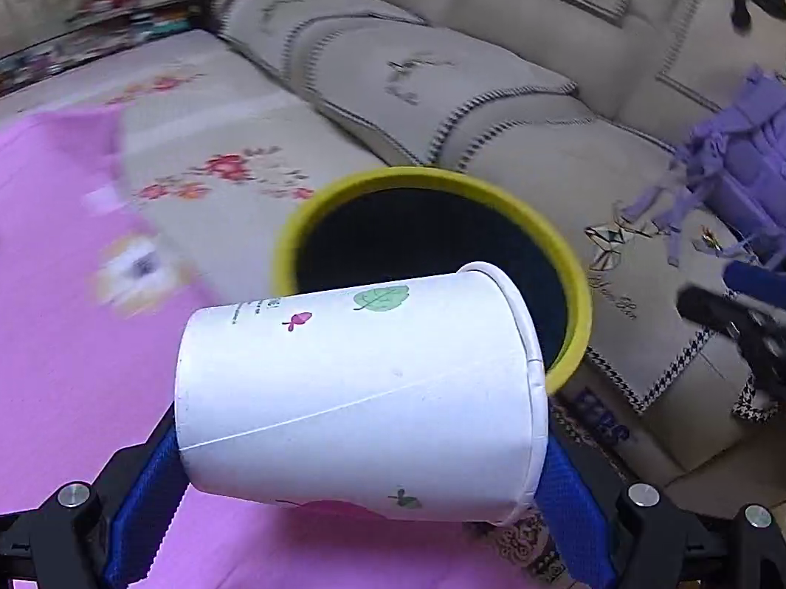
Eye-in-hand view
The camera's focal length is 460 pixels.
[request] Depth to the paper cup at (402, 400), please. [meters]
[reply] Approximately 0.092 meters.
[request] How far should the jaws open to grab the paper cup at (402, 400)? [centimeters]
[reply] 5.3 centimeters wide.
